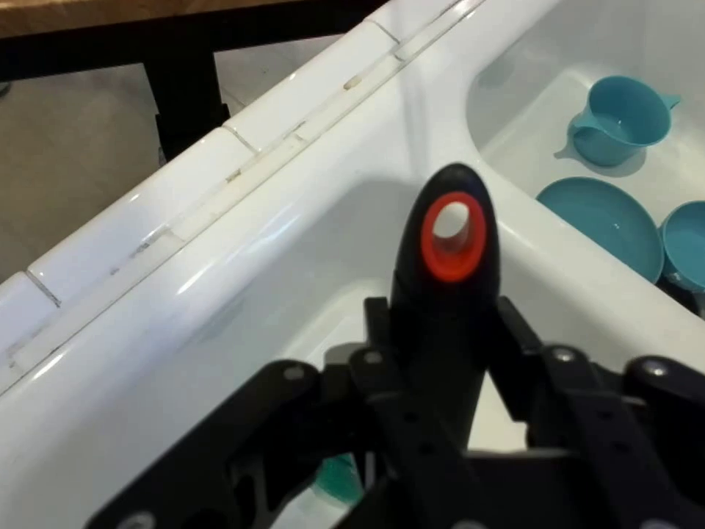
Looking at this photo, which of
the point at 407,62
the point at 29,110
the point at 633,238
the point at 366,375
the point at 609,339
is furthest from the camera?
the point at 29,110

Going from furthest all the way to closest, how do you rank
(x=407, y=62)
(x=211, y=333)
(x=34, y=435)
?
(x=407, y=62)
(x=211, y=333)
(x=34, y=435)

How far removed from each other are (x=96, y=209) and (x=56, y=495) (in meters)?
1.234

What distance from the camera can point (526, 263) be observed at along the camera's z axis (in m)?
0.389

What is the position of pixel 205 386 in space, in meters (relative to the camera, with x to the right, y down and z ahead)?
(-0.104, 0.087, 0.379)

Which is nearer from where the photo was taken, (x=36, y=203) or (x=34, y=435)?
(x=34, y=435)

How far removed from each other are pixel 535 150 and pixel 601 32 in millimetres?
151

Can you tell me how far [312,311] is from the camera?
1.537 ft

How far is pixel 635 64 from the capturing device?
646 millimetres

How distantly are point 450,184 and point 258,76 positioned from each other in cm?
155.0

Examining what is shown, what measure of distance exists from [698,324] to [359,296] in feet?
0.876

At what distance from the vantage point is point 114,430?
1.018 ft

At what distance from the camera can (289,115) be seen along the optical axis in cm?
38.2

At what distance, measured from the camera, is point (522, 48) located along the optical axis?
503 mm

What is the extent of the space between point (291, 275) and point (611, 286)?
221 mm

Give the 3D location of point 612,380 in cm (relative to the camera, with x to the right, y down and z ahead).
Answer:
(6.0, 2.7, 12.6)

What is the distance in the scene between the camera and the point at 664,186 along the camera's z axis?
63.6 cm

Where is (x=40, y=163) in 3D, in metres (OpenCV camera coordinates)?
(-0.836, -0.270, 1.426)

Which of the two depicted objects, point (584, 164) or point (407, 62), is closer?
point (407, 62)

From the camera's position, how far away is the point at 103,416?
0.295m

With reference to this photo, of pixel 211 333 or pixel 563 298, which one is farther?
pixel 563 298

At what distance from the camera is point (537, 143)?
0.647 m

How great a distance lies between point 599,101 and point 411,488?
666mm
